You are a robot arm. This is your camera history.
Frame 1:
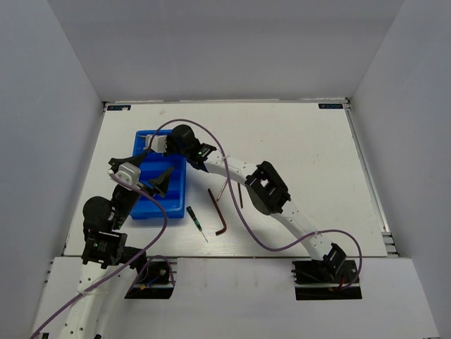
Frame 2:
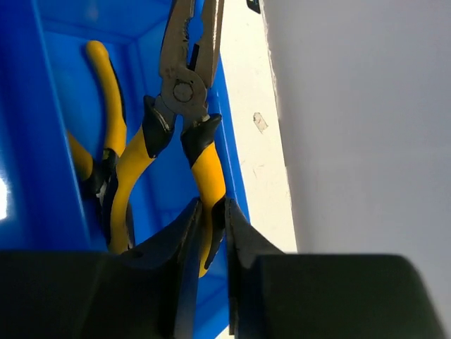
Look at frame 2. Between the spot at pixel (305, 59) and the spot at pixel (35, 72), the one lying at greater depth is the spot at pixel (305, 59).
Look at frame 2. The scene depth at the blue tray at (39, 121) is 12.9 centimeters.
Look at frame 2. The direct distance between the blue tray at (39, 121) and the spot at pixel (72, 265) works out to 12.4 centimeters.
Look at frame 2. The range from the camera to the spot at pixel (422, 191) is 33.2 centimeters.
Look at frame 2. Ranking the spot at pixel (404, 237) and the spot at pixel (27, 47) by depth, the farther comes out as the spot at pixel (404, 237).
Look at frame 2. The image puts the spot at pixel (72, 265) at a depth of 3.3 centimeters.
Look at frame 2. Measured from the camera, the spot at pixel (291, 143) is 43.0 centimeters away.
